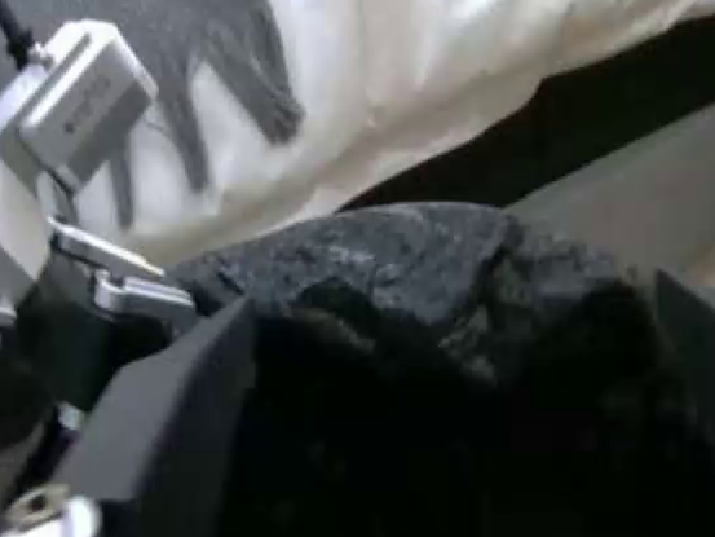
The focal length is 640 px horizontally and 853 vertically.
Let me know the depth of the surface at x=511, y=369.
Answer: 0.233 m.
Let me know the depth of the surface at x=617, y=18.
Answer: 0.726 m.
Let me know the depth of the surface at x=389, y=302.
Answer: 0.241 m.
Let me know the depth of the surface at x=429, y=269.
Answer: 0.246 m.
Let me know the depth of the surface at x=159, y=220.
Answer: 0.556 m.
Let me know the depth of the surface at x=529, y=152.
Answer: 0.773 m.
